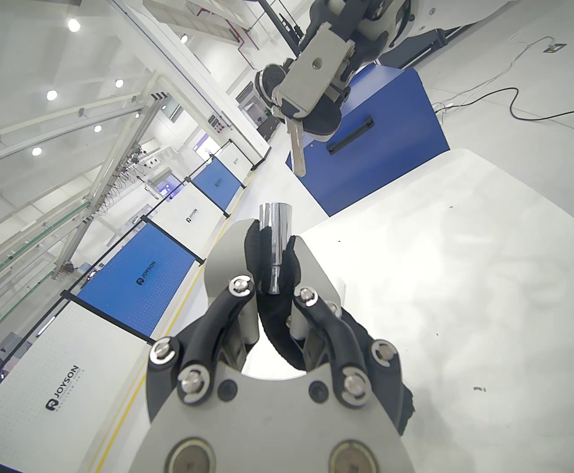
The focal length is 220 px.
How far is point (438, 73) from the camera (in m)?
2.379
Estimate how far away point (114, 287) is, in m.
2.665
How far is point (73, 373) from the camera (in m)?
2.323
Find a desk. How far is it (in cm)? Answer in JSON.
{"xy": [449, 268], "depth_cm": 33.5}
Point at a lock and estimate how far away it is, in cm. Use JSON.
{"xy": [273, 242], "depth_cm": 12.3}
